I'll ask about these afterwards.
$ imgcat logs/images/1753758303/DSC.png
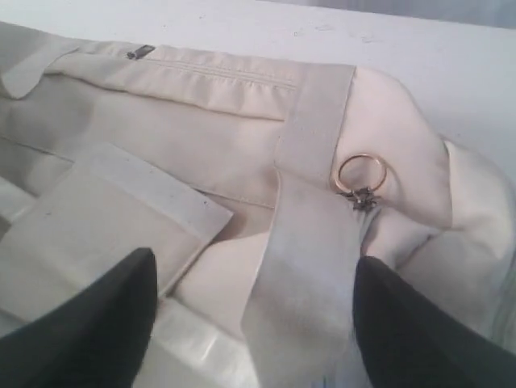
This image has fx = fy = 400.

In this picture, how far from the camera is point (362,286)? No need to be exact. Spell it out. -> One hundred ten millimetres
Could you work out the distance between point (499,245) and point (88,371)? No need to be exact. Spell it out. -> One hundred sixty-nine millimetres
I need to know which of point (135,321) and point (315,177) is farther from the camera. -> Point (315,177)
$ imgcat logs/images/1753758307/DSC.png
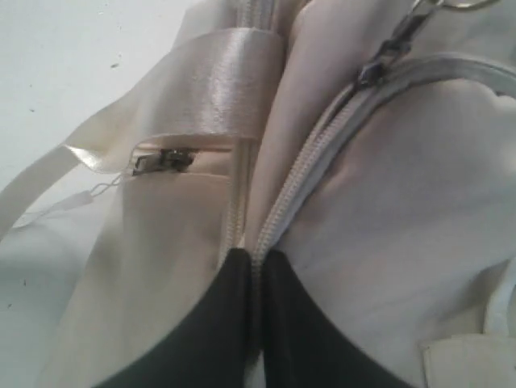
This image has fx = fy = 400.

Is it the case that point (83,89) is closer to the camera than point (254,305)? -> No
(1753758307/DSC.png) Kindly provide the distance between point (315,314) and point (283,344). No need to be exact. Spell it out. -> Fifteen millimetres
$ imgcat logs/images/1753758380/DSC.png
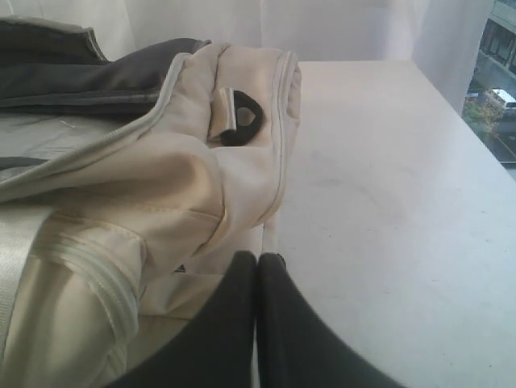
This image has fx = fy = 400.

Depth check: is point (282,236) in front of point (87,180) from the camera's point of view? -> No
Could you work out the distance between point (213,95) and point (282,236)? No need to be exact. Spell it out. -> One hundred forty-one millimetres
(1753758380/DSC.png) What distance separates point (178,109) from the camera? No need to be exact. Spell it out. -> Two hundred forty-seven millimetres
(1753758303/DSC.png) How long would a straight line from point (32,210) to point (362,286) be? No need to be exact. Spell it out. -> Two hundred three millimetres
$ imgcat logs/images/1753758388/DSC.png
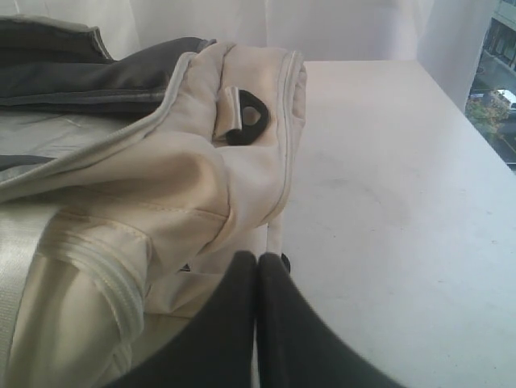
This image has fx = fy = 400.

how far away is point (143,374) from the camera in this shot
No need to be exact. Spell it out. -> Sixty millimetres
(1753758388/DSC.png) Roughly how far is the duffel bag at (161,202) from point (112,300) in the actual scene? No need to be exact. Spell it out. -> Forty-nine millimetres
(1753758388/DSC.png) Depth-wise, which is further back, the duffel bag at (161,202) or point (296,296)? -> The duffel bag at (161,202)
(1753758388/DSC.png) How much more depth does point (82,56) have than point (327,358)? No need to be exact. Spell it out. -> Four hundred eighteen millimetres
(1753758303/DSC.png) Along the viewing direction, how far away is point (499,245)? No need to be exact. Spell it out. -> One hundred seventy-four millimetres
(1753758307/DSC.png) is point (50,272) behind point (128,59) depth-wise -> No
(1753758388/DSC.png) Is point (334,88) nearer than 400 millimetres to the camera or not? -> No
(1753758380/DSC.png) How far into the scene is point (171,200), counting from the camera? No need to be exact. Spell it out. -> One hundred ninety-one millimetres
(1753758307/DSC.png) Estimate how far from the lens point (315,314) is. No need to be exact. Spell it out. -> Eighty-five millimetres
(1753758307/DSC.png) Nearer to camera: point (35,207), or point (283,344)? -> Point (283,344)
